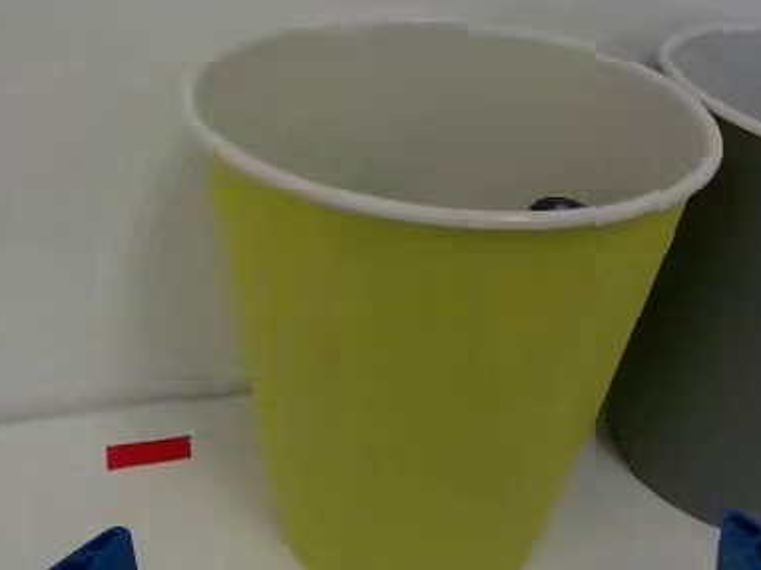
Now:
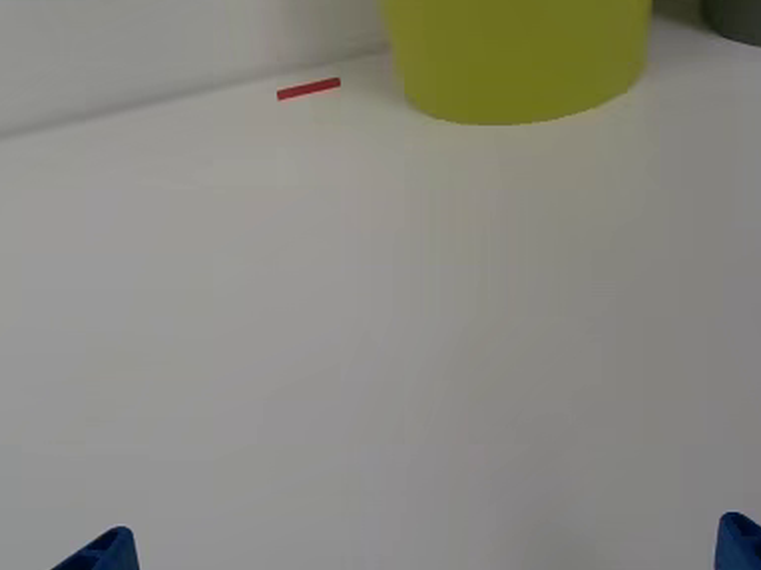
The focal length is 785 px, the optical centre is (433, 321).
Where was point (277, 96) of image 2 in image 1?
[109, 458]
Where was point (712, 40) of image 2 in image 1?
[617, 476]
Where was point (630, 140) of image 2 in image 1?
out of view
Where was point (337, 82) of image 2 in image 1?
[186, 449]
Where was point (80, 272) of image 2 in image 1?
out of view
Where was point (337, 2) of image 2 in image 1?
[199, 348]
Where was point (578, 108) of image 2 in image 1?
out of view
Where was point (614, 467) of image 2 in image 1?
out of view
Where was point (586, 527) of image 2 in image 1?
out of view
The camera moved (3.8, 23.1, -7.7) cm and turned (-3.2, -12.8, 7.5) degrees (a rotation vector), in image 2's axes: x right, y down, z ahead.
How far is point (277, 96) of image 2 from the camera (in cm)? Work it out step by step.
Same point in image 1: (109, 458)
Lens distortion: small
With the camera's turn undone = (109, 458) rotated by (3.2, 12.8, -7.5) degrees = (317, 434)
Shift in y = 434 − 96 = 338 px
Pixels from centre = 434 − 321 = 113 px
Depth = (focal length × move down − pixels from centre × move ahead) / shift = (785 × 23.1 − 113 × (-7.7)) / 338 = (18133.5 − (-870.1)) / 338 = 19003.6 / 338 = 56.2 cm
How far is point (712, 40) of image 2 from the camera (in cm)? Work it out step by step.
Same point in image 1: (617, 476)
Lens distortion: small
With the camera's turn undone = (617, 476) rotated by (3.2, 12.8, -7.5) degrees = (831, 403)
Shift in y = 403 − 40 = 363 px
Pixels from centre = 403 − 321 = 82 px
Depth = (focal length × move down − pixels from centre × move ahead) / shift = (785 × 23.1 − 82 × (-7.7)) / 363 = (18133.5 − (-631.4)) / 363 = 18764.9 / 363 = 51.7 cm
